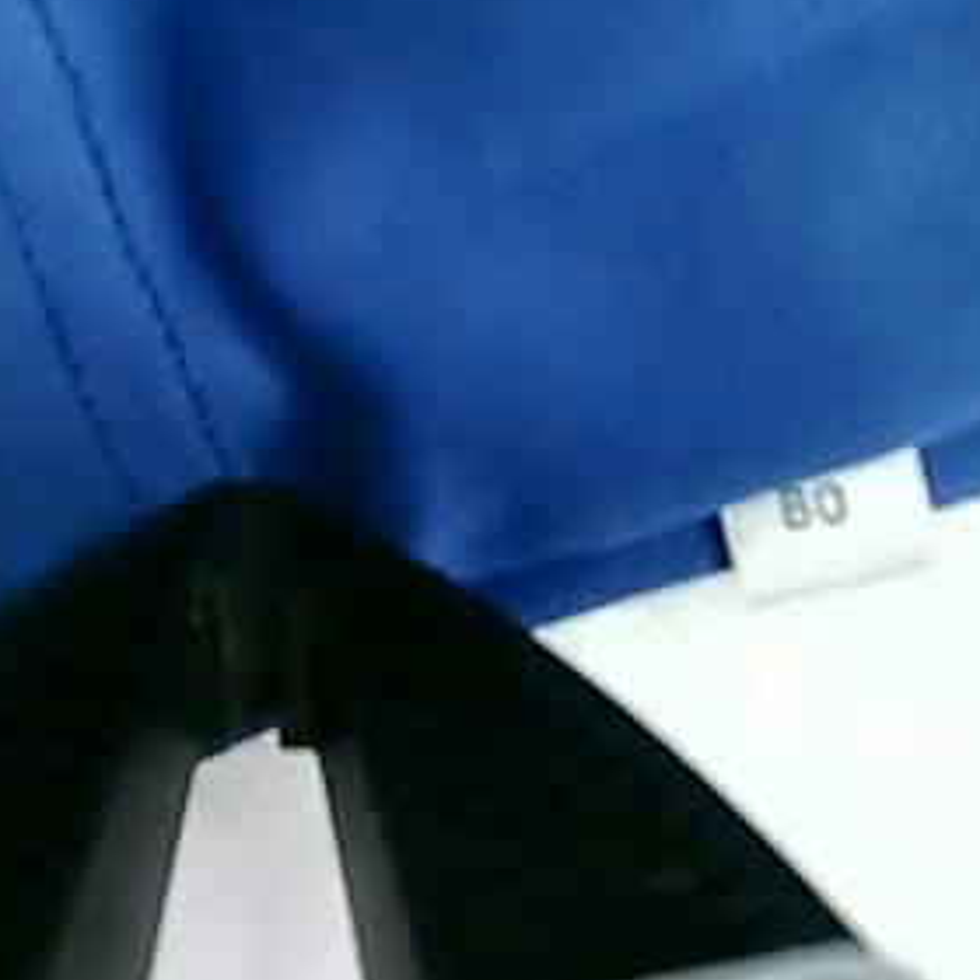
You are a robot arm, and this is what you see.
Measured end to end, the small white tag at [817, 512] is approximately 1.5cm.
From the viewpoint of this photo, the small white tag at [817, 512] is 11.6cm away.
